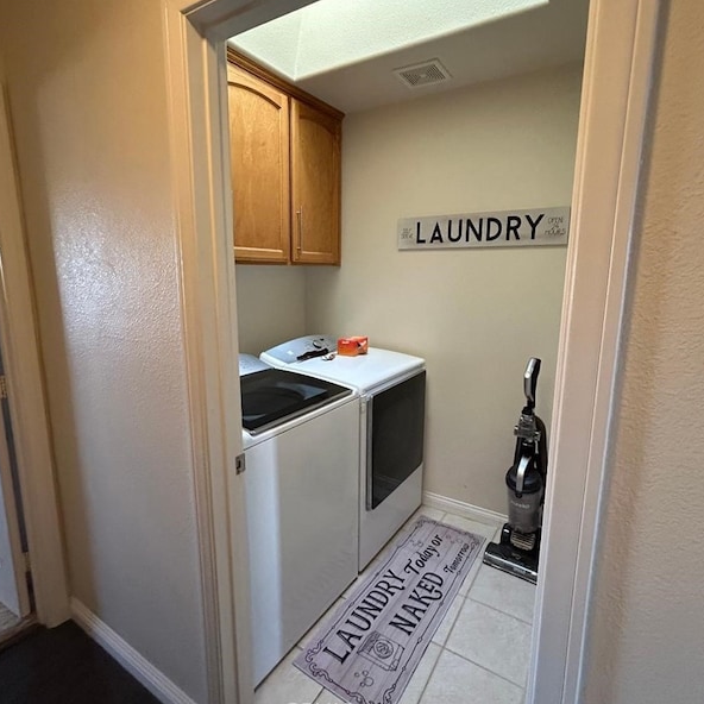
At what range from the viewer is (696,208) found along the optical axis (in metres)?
0.50

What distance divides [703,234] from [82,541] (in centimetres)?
205

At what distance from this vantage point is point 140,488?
51.4 inches

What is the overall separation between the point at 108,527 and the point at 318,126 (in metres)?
2.06

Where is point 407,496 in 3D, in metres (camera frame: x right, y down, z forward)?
(0.31, 0.82, 2.34)

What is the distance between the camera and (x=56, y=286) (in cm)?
139

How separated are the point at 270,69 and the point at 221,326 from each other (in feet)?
4.52

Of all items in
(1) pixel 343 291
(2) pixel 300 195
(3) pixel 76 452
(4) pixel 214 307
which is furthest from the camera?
(1) pixel 343 291

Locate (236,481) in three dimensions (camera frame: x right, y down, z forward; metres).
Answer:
(-0.33, 0.36, 1.16)

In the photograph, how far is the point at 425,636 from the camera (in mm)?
1675

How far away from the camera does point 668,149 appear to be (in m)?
0.50

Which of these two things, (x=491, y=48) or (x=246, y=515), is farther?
(x=491, y=48)

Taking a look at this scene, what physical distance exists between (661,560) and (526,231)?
171cm

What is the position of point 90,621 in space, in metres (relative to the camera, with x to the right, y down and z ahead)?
(-1.05, 1.08, 1.66)

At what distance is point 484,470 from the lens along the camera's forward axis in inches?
91.8

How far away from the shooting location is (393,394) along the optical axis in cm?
203

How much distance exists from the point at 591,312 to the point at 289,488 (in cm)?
118

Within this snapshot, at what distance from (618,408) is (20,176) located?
1.85 meters

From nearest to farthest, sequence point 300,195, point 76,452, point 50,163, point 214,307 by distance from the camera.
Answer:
point 214,307
point 50,163
point 76,452
point 300,195

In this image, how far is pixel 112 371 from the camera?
1.29 m

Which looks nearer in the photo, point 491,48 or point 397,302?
point 491,48

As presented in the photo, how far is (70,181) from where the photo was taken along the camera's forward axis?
1.23m

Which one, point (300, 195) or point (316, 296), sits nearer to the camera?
point (300, 195)
